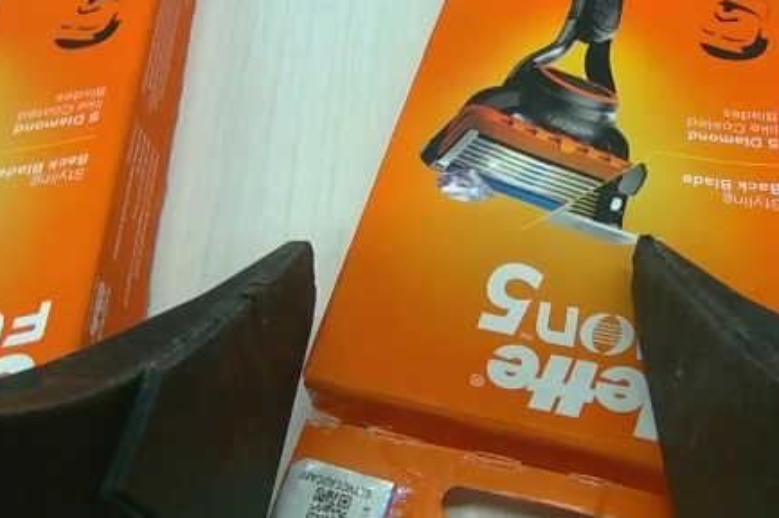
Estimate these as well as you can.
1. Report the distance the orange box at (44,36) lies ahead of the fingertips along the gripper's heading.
3.0 inches.
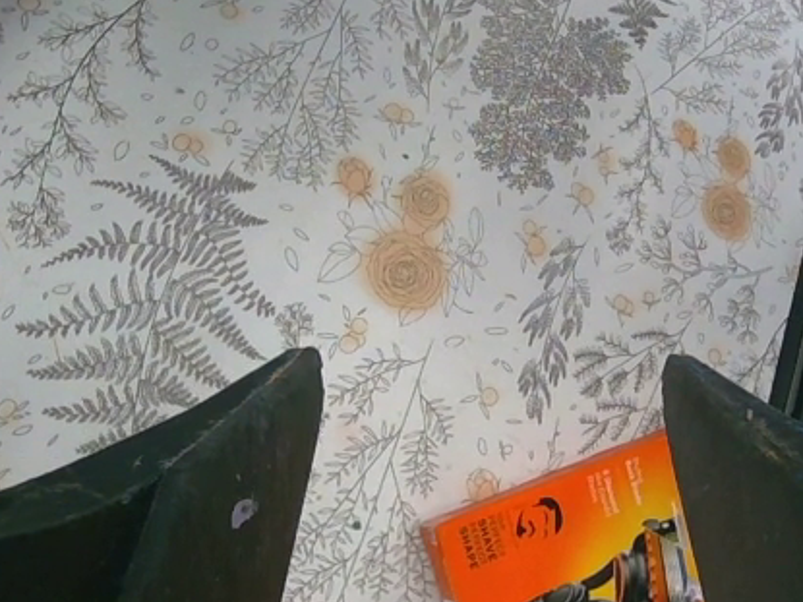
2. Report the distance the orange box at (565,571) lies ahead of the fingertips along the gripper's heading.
1.6 inches.
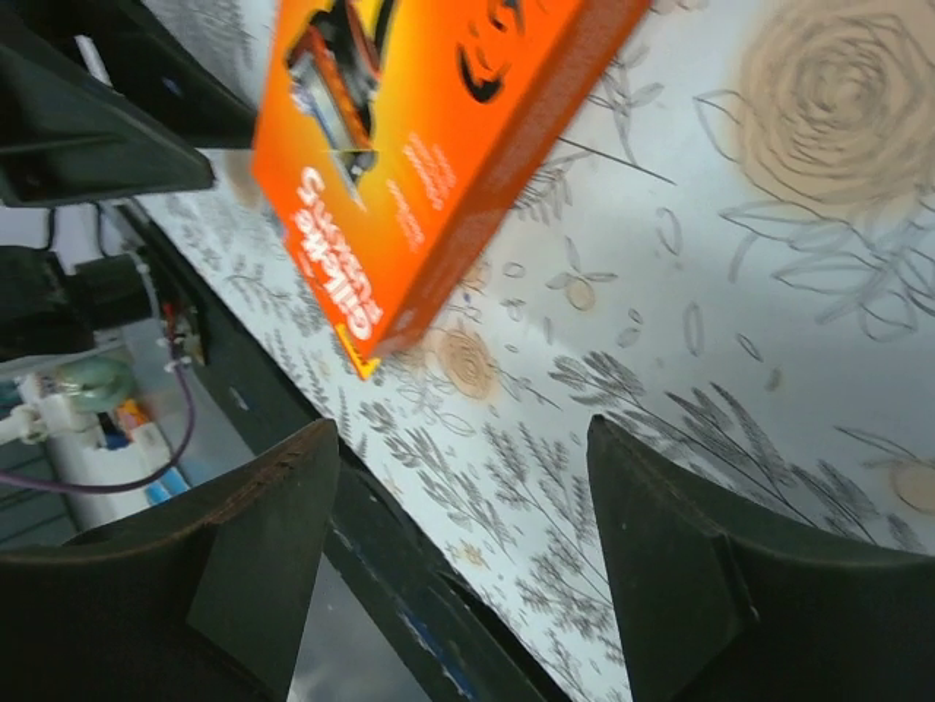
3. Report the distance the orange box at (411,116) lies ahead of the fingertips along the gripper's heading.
2.7 inches.
